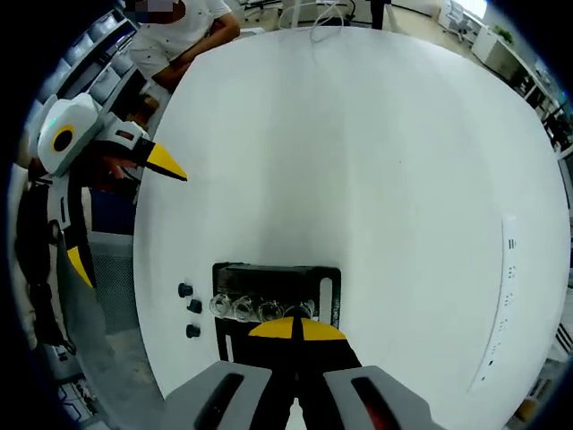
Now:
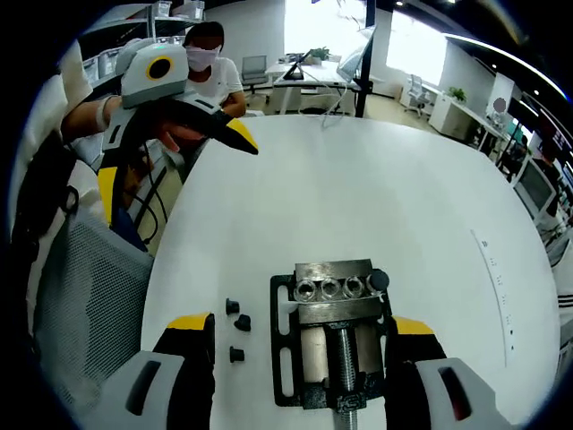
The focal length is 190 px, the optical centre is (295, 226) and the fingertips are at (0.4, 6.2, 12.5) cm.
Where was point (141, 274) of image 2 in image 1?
[127, 253]
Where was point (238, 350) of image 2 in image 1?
[195, 327]
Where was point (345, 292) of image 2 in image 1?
[257, 318]
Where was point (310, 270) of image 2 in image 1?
[229, 279]
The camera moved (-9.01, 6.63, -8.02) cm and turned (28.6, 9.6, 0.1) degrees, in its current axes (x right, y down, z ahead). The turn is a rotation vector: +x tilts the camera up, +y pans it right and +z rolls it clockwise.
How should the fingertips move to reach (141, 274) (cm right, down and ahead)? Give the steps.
Match in image 1: (127, 253)
Lens distortion: too large to triangulate
Estimated depth ~ 21.2 cm
Right of the camera ~ -23.4 cm
Down from the camera ~ 7.3 cm
Offset = (right, down, depth) - fingertips = (-23.4, 7.3, 21.2) - (0.4, 6.2, 12.5) = (-23.8, 1.1, 8.7) cm
Between the fingers? no
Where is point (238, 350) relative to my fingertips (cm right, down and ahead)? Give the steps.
Match in image 1: (195, 327)
Lens distortion: too large to triangulate
Estimated depth ~ 16.1 cm
Right of the camera ~ -6.0 cm
Down from the camera ~ 12.8 cm
Offset = (right, down, depth) - fingertips = (-6.0, 12.8, 16.1) - (0.4, 6.2, 12.5) = (-6.4, 6.6, 3.6) cm
Between the fingers? no
